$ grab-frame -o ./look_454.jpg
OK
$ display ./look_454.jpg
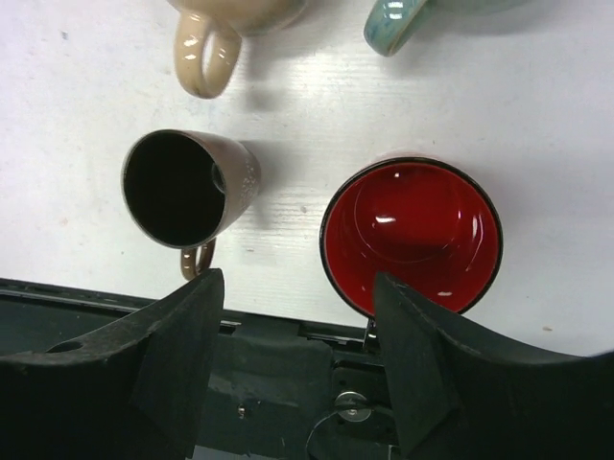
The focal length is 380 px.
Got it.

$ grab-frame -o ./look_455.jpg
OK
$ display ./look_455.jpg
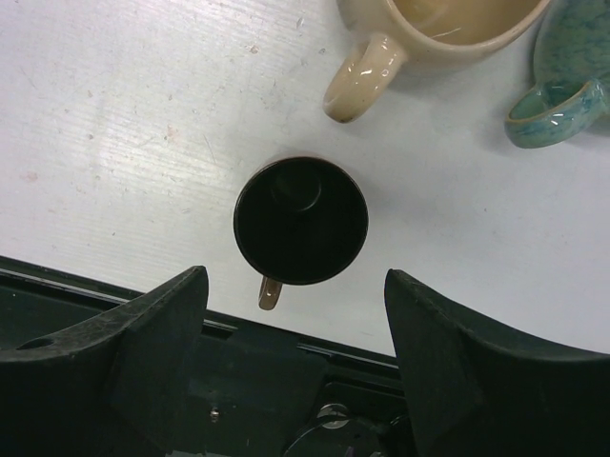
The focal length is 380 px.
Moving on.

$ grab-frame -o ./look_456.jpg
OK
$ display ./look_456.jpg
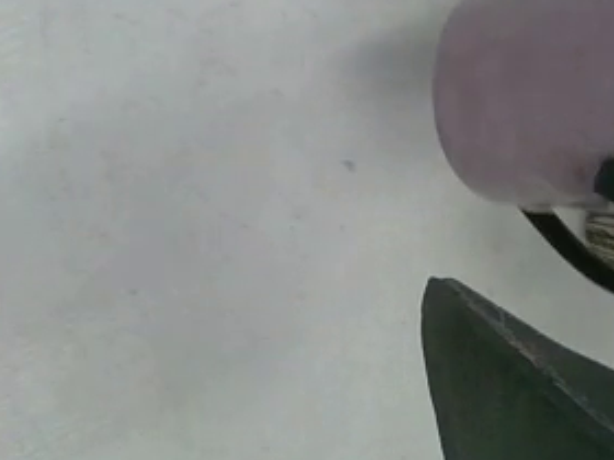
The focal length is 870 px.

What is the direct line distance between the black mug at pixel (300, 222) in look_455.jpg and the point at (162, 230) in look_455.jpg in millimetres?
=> Approximately 102 millimetres.
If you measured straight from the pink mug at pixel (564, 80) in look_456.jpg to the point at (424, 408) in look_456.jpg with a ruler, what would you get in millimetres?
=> approx 230 millimetres
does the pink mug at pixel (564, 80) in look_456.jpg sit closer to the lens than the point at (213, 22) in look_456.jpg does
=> Yes
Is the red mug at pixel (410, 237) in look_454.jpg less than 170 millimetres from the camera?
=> No
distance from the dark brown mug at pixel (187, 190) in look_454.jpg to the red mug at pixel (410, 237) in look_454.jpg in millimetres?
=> Best guess: 160 millimetres.
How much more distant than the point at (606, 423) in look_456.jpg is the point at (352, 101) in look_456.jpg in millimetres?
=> The gap is 338 millimetres.
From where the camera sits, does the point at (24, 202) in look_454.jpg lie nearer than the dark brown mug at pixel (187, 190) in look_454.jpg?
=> No
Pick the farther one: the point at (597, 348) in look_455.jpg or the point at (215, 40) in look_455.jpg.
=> The point at (597, 348) in look_455.jpg is more distant.
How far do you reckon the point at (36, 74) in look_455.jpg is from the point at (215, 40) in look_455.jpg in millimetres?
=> Somewhere around 114 millimetres.
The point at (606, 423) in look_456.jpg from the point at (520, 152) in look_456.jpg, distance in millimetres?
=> Around 221 millimetres, point to point.
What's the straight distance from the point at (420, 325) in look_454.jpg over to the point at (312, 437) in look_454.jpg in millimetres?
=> ~296 millimetres
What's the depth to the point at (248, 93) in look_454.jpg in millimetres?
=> 270 millimetres.
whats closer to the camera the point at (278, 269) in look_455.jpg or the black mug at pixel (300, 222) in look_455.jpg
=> The point at (278, 269) in look_455.jpg is closer.
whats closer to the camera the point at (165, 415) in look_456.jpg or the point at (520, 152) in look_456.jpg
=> Closer: the point at (520, 152) in look_456.jpg
